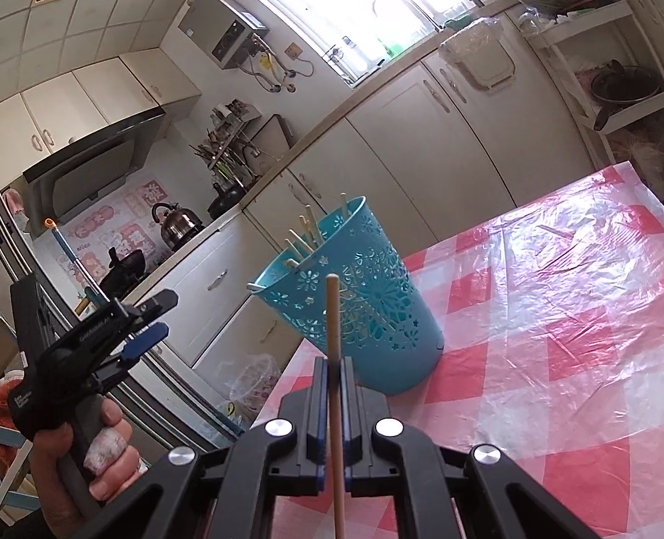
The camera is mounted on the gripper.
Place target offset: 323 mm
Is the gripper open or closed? The gripper is closed around a thin wooden stick.
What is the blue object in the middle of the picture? A bucket-like container with cut-out flower patterns.
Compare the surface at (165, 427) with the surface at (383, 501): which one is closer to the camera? surface at (383, 501)
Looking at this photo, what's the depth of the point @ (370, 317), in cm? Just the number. 24.0
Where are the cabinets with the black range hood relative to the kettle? The cabinets and the black range hood are above the kettle.
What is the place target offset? The place target offset is 323 mm.
